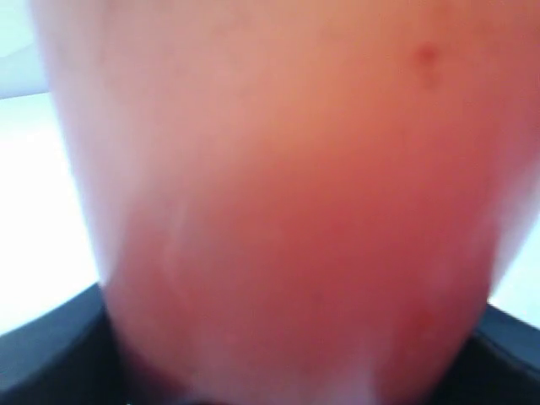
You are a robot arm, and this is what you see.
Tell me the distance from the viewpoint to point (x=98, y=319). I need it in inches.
I'd estimate 3.2 inches.

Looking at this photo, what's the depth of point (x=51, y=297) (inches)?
About 9.4 inches.

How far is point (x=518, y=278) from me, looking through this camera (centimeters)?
Somewhere near 29.7 centimeters.

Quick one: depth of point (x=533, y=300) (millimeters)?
The depth is 282 millimeters.

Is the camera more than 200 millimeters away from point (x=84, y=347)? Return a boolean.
False

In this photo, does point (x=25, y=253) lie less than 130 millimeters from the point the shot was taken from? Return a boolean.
False

